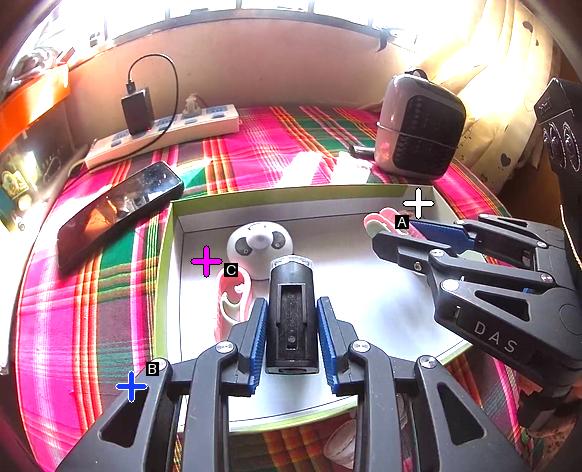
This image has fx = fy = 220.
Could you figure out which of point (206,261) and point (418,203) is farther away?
Point (418,203) is more distant.
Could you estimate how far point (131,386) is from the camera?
5.0 cm.
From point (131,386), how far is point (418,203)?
They're about 25.8 cm apart.
